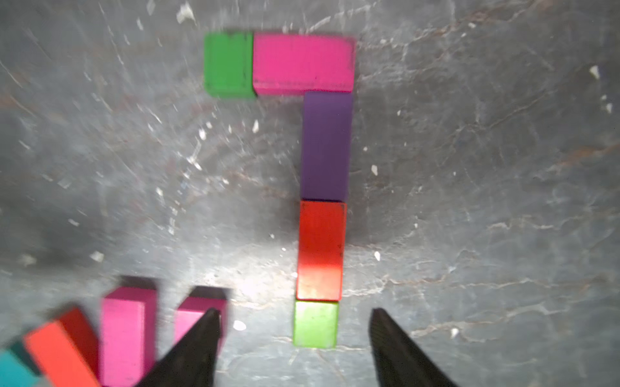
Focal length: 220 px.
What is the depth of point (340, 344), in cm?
16.0
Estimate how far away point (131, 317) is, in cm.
14.4
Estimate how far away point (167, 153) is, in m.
0.148
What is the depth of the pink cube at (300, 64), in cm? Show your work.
Actual size ≈ 6.0 cm
Edge pixels: (253, 63), (354, 67)
Size in the image = √((354 - 253)² + (67 - 63)²) = 101 px
Depth = focal length × actual size / size in the image = 220 × 6.0 / 101 = 13.1 cm
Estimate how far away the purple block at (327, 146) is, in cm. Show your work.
Actual size ≈ 3.0 cm
Edge pixels: (301, 145), (350, 147)
Size in the image = √((350 - 301)² + (147 - 145)²) = 49 px
Depth = focal length × actual size / size in the image = 220 × 3.0 / 49 = 13.5 cm
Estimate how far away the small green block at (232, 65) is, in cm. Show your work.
Actual size ≈ 2.8 cm
Edge pixels: (204, 65), (252, 65)
Size in the image = 252 - 204 = 48 px
Depth = focal length × actual size / size in the image = 220 × 2.8 / 48 = 12.8 cm
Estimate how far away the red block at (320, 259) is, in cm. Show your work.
Actual size ≈ 6.0 cm
Edge pixels: (318, 300), (323, 201)
Size in the image = √((323 - 318)² + (300 - 201)²) = 99 px
Depth = focal length × actual size / size in the image = 220 × 6.0 / 99 = 13.3 cm
